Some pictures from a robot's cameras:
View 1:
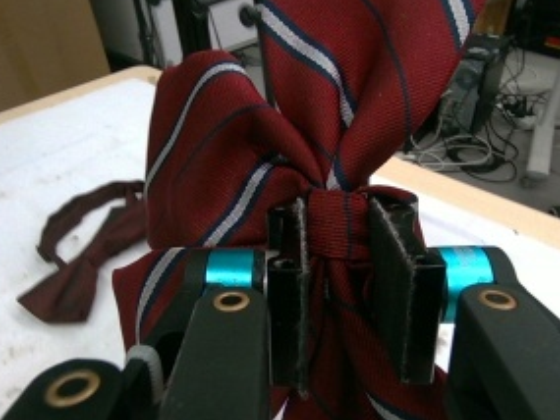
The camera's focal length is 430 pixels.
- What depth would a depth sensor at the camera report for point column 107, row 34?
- 7.5 feet
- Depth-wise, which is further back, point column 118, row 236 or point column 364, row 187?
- point column 118, row 236
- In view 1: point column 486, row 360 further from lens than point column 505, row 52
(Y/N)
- N
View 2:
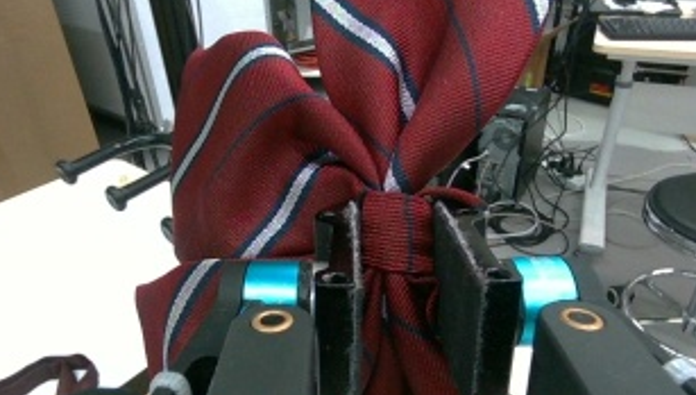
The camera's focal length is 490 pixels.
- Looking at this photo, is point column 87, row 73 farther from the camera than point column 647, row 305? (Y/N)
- Y
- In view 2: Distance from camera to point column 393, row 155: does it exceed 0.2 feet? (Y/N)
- Y
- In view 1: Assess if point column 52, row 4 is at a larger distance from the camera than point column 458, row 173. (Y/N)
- Y
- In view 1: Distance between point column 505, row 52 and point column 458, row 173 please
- 1.7 feet
